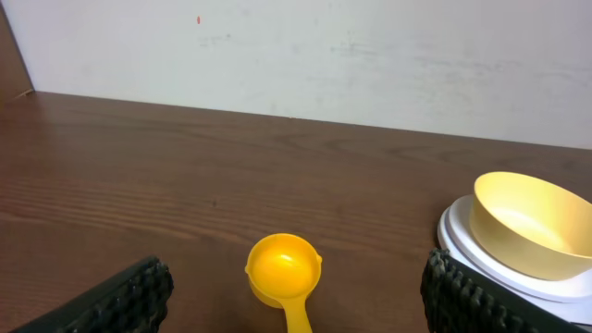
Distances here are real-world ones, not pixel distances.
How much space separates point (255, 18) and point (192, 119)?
0.705 ft

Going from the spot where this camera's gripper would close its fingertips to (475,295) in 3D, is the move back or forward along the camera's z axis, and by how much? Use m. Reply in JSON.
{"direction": "back", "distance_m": 0.024}

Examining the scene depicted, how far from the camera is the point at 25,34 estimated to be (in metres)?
0.55

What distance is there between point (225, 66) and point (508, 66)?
1.718 ft

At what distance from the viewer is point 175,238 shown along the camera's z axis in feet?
1.04

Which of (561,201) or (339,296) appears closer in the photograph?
(339,296)

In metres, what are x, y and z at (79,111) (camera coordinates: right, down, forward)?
(-0.408, -0.104, 0.555)

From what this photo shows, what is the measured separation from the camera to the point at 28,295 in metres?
0.25

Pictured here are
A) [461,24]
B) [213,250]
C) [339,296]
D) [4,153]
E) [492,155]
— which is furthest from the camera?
[492,155]

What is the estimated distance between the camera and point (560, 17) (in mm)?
502

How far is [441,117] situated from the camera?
602mm

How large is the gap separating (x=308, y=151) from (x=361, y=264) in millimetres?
237

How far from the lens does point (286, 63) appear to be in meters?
0.56

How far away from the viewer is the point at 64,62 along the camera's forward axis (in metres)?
0.58

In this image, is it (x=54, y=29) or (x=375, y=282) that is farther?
(x=54, y=29)

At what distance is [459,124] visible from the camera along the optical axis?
0.61 metres

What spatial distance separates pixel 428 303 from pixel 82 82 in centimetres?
72.2

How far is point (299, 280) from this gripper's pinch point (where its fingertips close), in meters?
0.20

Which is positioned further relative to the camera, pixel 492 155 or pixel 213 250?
pixel 492 155

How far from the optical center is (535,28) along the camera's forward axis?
51.1cm

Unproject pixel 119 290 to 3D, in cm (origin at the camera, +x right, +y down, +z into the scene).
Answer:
(-4.4, 3.0, 7.3)

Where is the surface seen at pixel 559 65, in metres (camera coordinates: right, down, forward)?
(0.475, -0.186, 0.541)

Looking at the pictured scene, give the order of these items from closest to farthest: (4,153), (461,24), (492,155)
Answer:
(4,153)
(461,24)
(492,155)

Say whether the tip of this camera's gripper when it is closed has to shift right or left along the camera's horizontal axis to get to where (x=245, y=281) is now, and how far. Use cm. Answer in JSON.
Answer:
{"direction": "left", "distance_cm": 4.8}

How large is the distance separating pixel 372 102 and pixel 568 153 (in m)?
0.41

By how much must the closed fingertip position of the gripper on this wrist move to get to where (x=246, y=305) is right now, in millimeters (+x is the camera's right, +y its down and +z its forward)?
(-44, 87, 166)

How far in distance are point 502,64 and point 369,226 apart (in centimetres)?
42.8
